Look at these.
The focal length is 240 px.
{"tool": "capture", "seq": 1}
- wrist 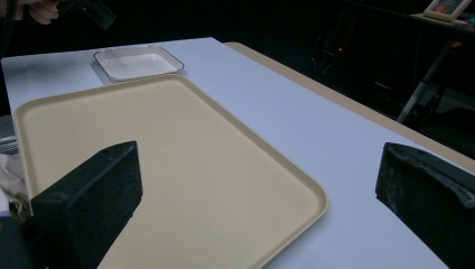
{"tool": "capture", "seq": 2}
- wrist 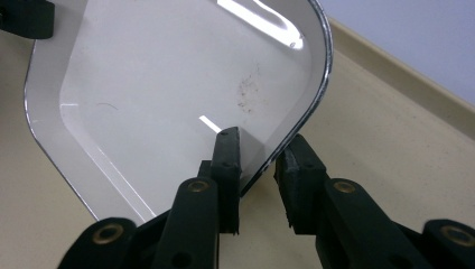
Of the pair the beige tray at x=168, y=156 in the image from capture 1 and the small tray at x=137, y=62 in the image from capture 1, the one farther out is the small tray.
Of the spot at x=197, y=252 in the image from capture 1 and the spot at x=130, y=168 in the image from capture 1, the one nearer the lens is the spot at x=130, y=168 in the image from capture 1.
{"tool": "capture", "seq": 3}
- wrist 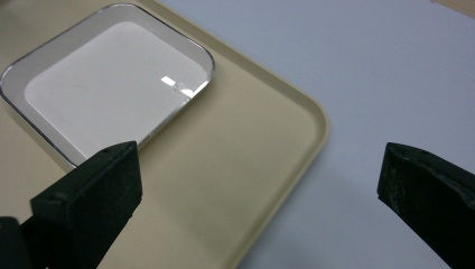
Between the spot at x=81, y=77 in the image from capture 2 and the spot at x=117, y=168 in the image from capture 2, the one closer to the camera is the spot at x=117, y=168 in the image from capture 2.
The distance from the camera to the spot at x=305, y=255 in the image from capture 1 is 23 centimeters.
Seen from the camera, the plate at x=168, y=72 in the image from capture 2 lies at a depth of 15 centimeters.
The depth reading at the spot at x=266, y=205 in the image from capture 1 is 27 centimeters.
